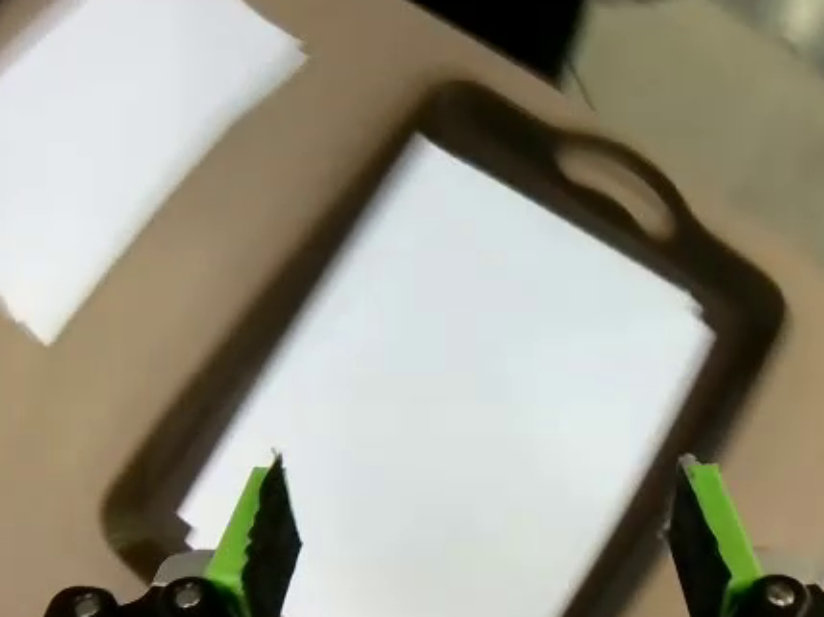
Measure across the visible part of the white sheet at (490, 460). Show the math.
Physical size: about 23.4 cm
Edges: (289, 336), (609, 534)
Size in pixels = sqrt((609 - 289)^2 + (534 - 336)^2) = 376 px
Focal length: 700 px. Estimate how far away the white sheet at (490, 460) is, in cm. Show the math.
Depth = focal length * physical size / size in pixels = 700 * 23.4 / 376 = 43.6 cm
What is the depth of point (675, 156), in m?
1.476
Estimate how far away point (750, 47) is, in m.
1.584
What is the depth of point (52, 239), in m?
0.442
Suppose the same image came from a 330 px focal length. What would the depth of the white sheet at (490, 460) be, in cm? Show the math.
Depth = focal length * physical size / size in pixels = 330 * 23.4 / 376 = 20.5 cm
